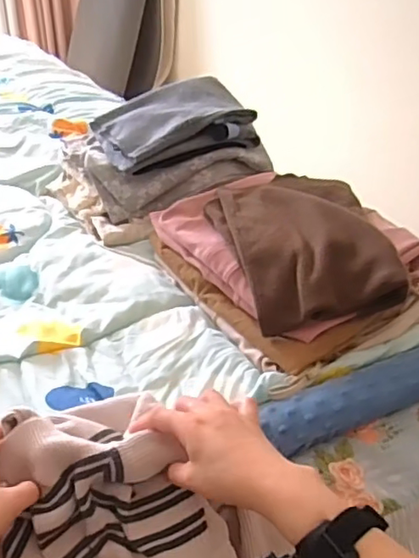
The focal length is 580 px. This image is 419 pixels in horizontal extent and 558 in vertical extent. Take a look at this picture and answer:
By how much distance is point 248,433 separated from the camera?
0.476m

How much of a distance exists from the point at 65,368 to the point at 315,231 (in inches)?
13.50

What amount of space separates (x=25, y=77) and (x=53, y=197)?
546 millimetres

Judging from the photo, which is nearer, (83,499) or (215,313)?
(83,499)

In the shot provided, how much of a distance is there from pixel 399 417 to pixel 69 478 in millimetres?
368

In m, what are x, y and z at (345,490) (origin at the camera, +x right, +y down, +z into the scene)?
(0.137, 0.215, 0.585)

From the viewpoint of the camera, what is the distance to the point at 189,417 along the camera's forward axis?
0.488 metres

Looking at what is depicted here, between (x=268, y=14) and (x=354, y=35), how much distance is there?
1.277ft

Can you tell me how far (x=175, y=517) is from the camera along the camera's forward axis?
506 mm

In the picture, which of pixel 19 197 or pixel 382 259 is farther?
pixel 19 197

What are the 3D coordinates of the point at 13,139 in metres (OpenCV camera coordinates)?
(-0.388, -0.274, 1.149)

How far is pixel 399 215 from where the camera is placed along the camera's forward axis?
187.1cm

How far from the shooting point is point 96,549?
0.481 meters

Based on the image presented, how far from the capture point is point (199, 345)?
69.4 centimetres

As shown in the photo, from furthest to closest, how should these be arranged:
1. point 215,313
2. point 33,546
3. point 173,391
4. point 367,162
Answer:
point 367,162
point 215,313
point 173,391
point 33,546

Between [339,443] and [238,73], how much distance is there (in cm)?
199.6

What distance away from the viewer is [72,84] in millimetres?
1376

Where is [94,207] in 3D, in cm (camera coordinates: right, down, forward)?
(-18.3, -11.1, 92.4)

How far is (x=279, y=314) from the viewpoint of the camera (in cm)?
66.8

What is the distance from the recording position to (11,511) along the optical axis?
0.437 meters

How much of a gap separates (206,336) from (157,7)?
6.671ft

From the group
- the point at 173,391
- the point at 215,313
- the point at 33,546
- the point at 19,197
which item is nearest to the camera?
the point at 33,546

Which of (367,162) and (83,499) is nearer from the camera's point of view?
(83,499)
